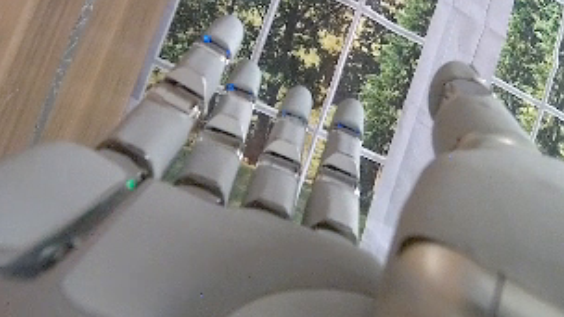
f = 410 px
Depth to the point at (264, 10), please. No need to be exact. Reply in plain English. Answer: Approximately 63 centimeters.
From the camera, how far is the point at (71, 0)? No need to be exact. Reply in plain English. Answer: Looks like 31 centimeters.
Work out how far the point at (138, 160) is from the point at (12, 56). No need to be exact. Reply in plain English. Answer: Estimated: 22 centimeters.
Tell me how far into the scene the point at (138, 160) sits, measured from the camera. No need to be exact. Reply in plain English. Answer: Approximately 10 centimeters.
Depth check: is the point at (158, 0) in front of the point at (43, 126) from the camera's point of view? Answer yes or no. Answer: no
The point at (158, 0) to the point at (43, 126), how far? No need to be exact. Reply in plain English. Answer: 25 centimeters or so.
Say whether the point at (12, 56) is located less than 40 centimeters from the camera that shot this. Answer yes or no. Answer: yes
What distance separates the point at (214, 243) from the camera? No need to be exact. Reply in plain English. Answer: Depth: 7 centimeters.
